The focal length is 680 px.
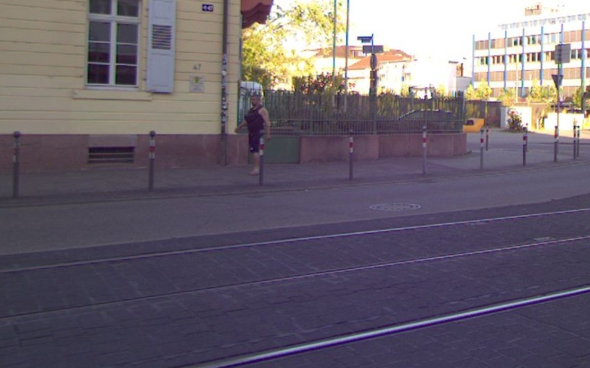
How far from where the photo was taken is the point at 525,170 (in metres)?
15.4

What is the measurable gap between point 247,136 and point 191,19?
3012mm

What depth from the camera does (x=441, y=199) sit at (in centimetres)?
1053

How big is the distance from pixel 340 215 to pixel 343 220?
0.89 m

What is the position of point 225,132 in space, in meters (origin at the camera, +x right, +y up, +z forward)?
(-1.53, 1.18, 16.30)

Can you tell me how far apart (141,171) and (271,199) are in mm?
4382

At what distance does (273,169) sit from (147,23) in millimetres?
4158

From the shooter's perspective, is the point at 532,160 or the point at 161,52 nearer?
the point at 161,52

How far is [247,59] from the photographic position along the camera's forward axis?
59826 mm

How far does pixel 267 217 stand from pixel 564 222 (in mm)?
3782

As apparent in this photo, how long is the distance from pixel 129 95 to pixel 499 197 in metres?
8.60

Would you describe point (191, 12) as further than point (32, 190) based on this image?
Yes

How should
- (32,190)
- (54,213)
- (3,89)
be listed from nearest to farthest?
(54,213), (32,190), (3,89)

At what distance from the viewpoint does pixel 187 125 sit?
16045mm

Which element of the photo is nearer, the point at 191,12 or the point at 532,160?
the point at 191,12

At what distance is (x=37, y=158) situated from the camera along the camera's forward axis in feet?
49.2

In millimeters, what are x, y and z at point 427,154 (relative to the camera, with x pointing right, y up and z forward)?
(3677, 767, 18662)

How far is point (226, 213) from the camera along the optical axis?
9.55 metres

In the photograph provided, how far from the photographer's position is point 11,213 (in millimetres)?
9920

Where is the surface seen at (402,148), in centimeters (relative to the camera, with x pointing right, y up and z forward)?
(296, 92, 1878)

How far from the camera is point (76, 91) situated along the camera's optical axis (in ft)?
49.6

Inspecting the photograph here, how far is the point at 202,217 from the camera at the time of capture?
30.6 feet

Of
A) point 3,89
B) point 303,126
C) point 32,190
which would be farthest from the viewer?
point 303,126
